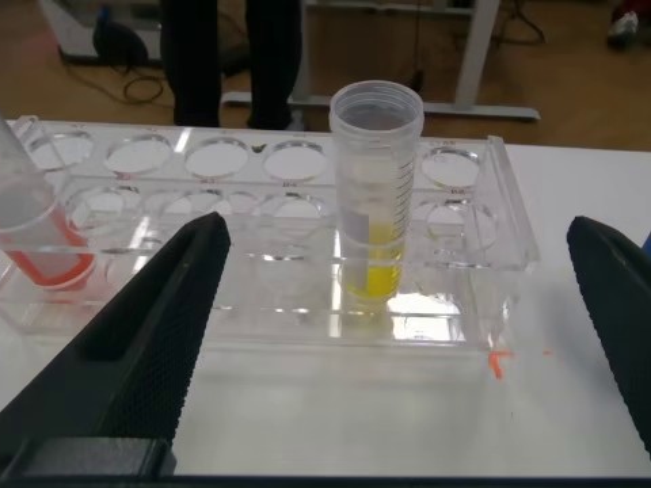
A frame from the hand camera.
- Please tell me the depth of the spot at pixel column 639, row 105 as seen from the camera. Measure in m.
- I'd estimate 1.678 m.
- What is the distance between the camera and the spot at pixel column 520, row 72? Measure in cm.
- Roughly 185.0 cm.
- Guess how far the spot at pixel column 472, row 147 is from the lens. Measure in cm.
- I'd say 21.5 cm.
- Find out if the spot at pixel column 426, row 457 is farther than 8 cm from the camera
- Yes.
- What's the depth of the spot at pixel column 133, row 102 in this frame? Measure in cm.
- Roughly 170.0 cm from the viewpoint.
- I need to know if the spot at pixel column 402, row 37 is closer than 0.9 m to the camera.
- No.
